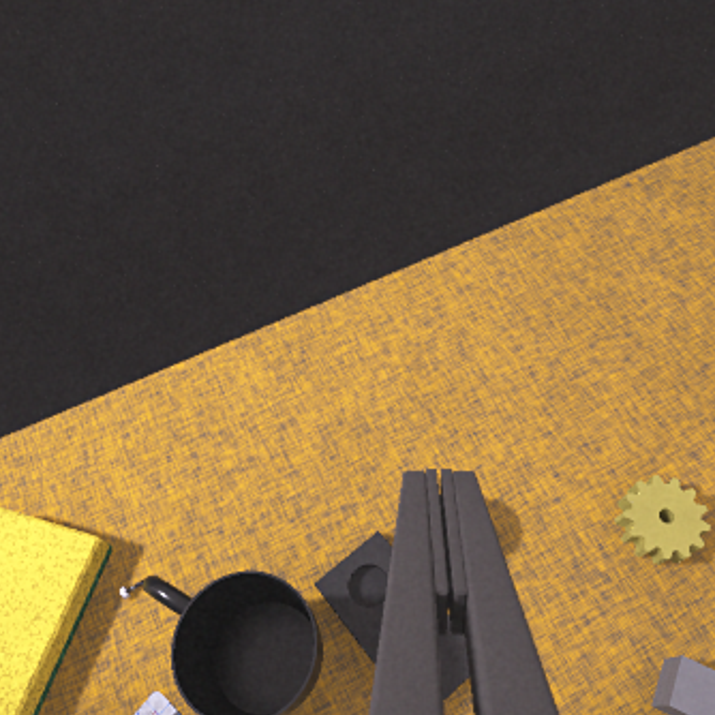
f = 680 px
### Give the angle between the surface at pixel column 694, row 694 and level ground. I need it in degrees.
About 0 deg

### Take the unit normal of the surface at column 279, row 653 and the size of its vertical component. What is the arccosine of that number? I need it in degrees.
About 0 deg

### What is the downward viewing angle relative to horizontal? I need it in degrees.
About 62 deg

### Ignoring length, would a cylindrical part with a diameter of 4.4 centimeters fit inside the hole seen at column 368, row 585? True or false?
False

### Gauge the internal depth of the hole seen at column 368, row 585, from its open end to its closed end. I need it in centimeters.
About 0.8 centimeters

